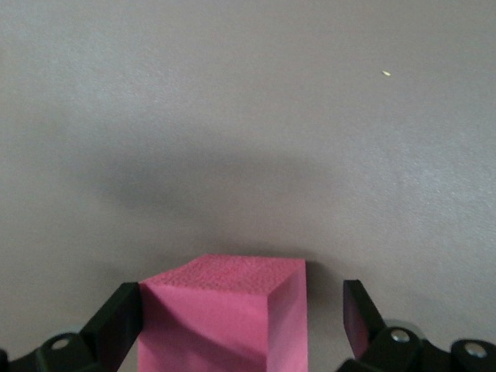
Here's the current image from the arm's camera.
Work out how far the gripper fingertips are from the pink block at (223, 313). I need it in centimetres. Just the number. 3.3
